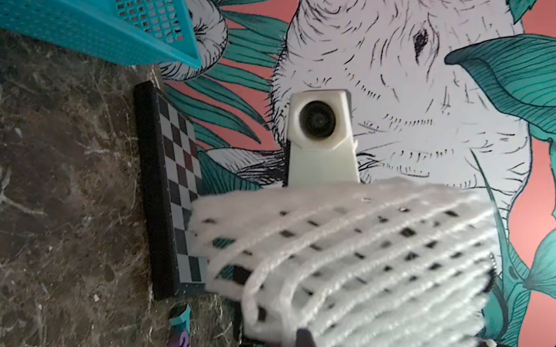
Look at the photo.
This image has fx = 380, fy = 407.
How far away from the viewer does pixel column 19, row 308 sit? Answer in cm. Return JSON.
Answer: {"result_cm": 29.5}
Need the closer of pixel column 14, row 258 and pixel column 171, row 327 to the camera. Return JSON.
Answer: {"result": "pixel column 14, row 258"}
How far away does pixel column 108, row 18 sit from the point where this was shot? Answer in cm. Return JSON.
Answer: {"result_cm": 30.9}
